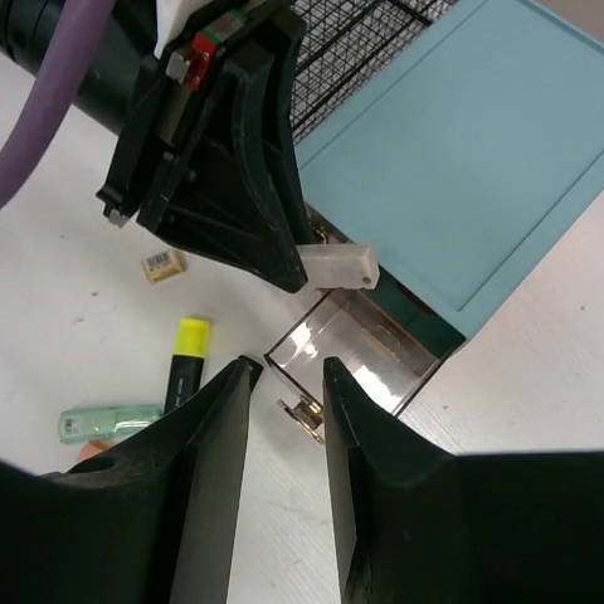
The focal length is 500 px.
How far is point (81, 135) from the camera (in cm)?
50.8
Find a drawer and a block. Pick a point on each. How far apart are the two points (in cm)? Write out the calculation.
Drawer: at (357, 352), depth: about 42.7 cm
Block: at (339, 267), depth: about 24.5 cm
Difference in the image plane: about 6.6 cm
Depth difference = 42.7 - 24.5 = 18.2 cm
Total distance = sqrt(difference in the image plane^2 + depth difference^2) = sqrt(6.6^2 + 18.2^2) = 19.4 cm
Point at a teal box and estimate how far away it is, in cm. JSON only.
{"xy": [477, 139], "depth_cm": 32.3}
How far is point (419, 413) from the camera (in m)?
0.41
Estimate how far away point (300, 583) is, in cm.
37.7
